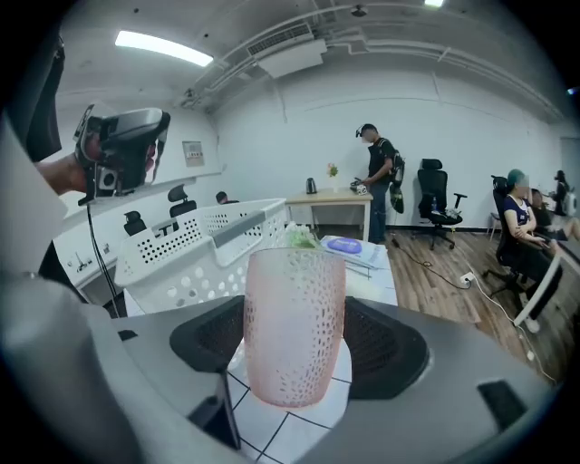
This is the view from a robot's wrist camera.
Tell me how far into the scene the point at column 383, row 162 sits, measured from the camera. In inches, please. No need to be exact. Around 52 inches.
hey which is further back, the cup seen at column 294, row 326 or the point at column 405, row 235 The point at column 405, row 235.
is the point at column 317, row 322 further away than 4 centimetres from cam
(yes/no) Yes.
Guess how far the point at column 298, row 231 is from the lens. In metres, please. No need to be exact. Around 0.42 metres.
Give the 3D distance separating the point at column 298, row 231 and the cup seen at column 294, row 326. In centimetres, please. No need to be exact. Around 36 centimetres.
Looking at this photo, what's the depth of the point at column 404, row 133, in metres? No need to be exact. Around 1.41 metres.
